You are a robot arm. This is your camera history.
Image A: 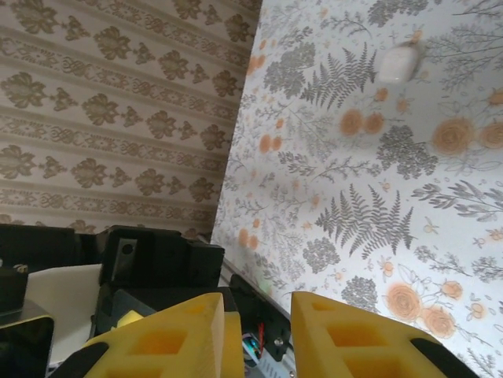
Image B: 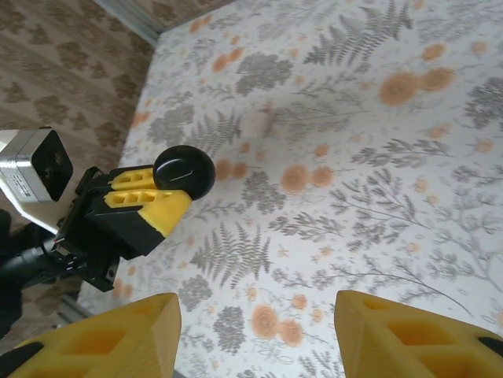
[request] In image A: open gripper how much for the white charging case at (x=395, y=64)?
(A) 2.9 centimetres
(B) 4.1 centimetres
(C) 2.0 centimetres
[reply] (B) 4.1 centimetres
